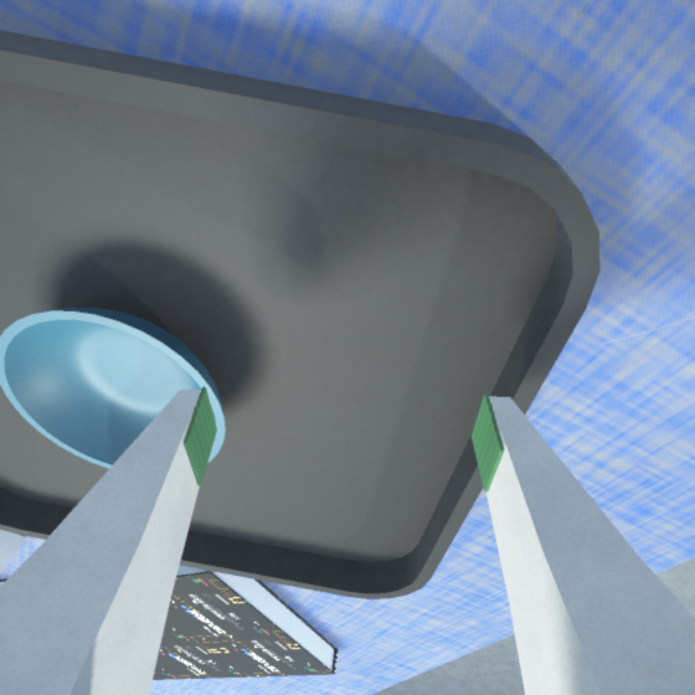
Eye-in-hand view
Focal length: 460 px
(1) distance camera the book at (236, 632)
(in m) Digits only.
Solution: 0.295
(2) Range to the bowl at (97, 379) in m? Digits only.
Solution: 0.175
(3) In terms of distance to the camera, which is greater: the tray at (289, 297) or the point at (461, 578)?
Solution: point at (461, 578)
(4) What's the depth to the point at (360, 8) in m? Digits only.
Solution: 0.101
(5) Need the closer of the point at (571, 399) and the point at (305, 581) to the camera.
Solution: point at (571, 399)
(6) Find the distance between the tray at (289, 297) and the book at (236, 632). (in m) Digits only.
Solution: 0.252
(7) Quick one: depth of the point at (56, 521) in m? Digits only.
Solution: 0.239
